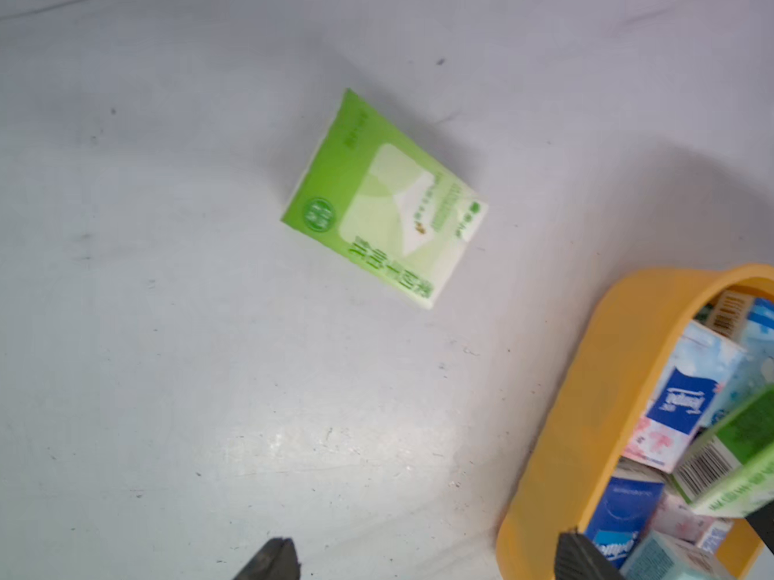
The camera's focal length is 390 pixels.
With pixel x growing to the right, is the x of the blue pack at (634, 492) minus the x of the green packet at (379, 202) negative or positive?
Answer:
positive
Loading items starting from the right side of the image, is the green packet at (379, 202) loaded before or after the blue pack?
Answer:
after
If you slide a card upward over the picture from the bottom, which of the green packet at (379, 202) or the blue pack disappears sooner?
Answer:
the blue pack
